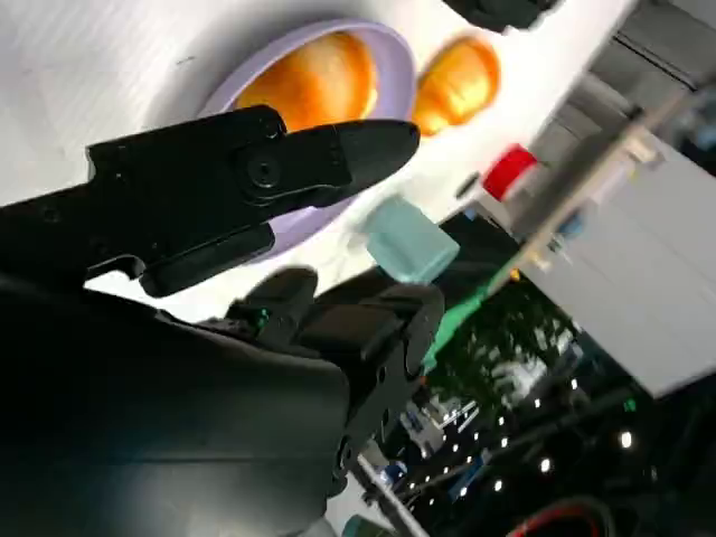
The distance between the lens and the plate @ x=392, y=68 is twelve inches.
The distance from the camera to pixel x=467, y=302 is forty-four inches.
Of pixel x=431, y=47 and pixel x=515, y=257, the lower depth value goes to pixel x=431, y=47.
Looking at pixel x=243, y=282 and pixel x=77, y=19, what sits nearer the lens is pixel x=77, y=19.
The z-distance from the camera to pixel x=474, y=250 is forty-two inches.
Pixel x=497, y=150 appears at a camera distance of twenty-seven inches.
